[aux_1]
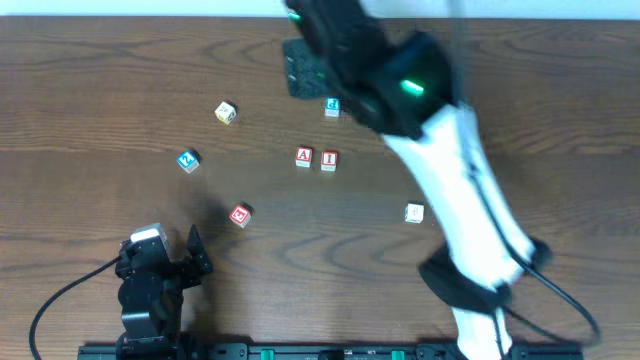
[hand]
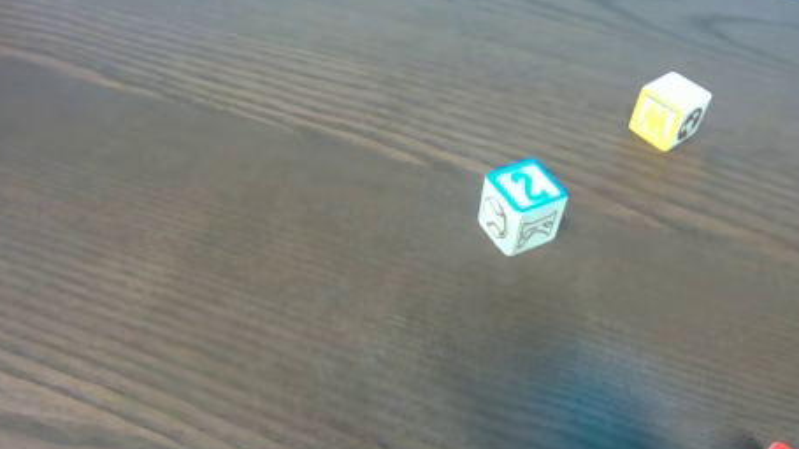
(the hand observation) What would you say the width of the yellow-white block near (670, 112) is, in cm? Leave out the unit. 4.1
